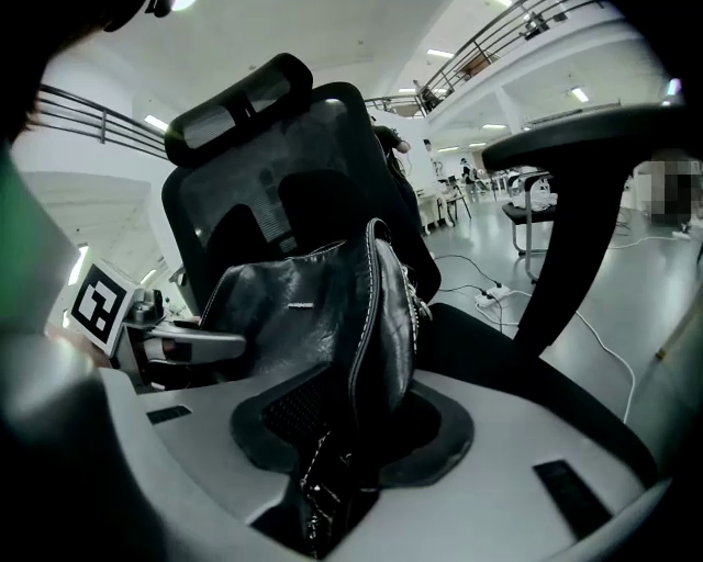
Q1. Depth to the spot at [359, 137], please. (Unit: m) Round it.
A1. 0.25 m

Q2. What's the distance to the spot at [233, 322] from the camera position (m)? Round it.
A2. 0.16 m

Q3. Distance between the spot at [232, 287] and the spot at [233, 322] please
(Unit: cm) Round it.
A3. 4 cm

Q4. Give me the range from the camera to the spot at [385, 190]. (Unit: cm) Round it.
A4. 26 cm

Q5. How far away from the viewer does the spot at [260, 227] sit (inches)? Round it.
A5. 10 in

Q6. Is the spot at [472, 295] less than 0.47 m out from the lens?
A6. No

